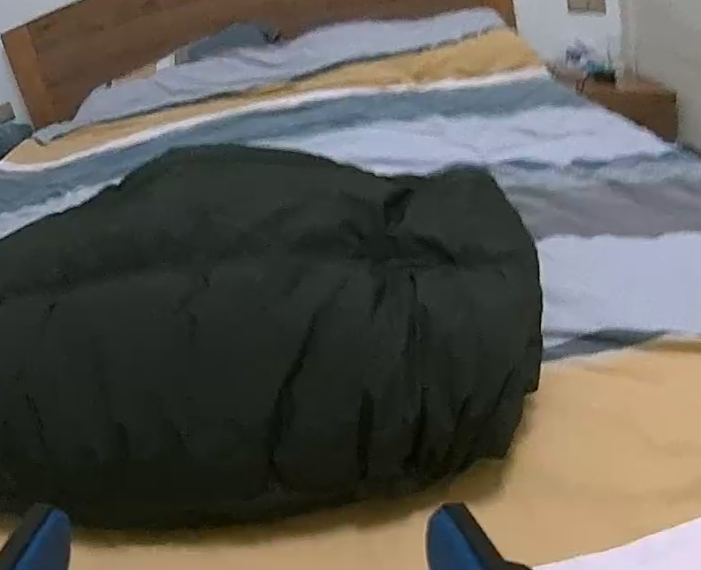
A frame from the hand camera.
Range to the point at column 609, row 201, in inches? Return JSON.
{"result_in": 25.8}
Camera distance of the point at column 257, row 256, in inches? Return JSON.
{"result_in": 12.6}
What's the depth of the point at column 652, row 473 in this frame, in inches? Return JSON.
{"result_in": 12.4}
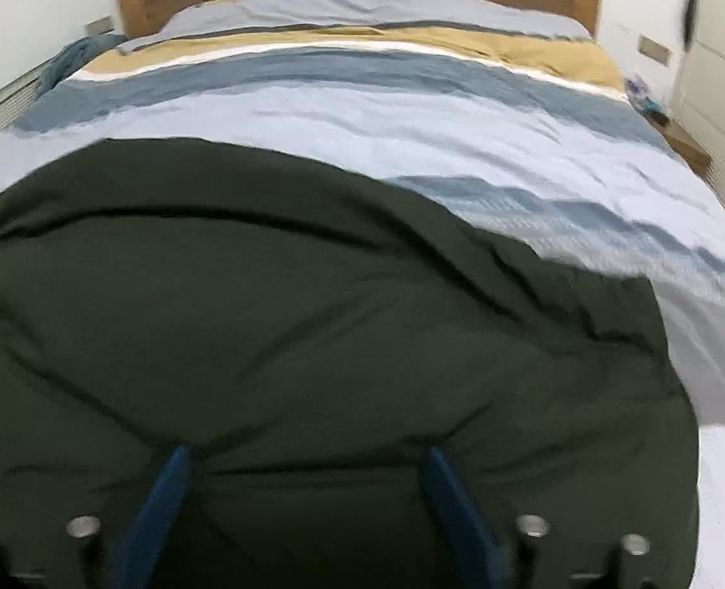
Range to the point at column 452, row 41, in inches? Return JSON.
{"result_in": 34.6}
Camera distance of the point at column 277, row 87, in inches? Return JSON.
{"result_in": 24.1}
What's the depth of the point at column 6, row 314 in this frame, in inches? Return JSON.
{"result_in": 4.0}
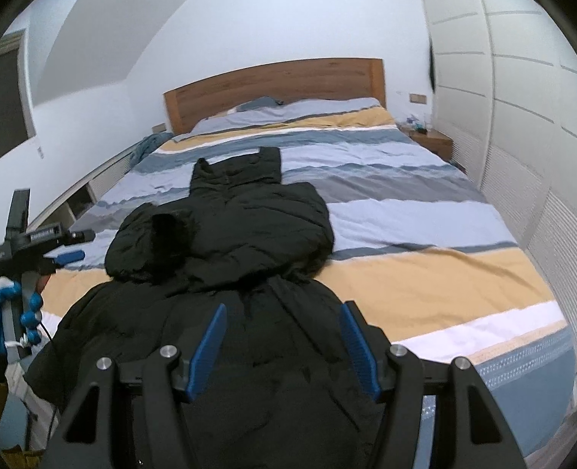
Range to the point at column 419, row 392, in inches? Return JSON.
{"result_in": 2.0}
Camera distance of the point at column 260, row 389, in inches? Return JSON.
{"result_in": 7.9}
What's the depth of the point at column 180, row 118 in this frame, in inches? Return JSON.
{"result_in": 68.8}
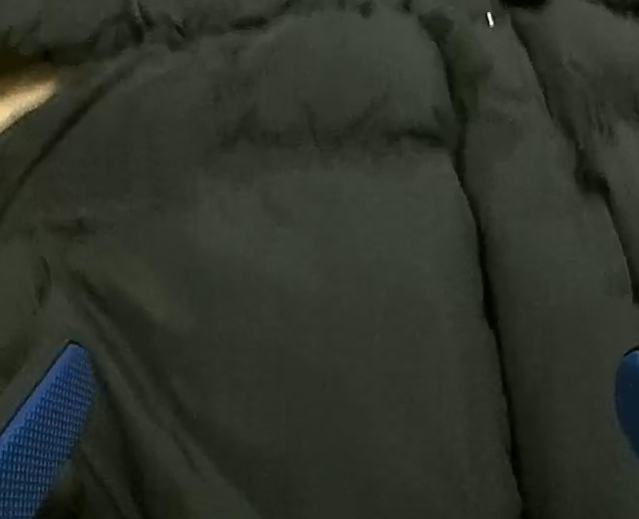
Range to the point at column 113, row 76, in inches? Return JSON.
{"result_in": 12.5}
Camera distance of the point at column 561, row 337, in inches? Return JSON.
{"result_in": 6.4}
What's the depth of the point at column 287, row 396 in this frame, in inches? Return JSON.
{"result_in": 6.4}
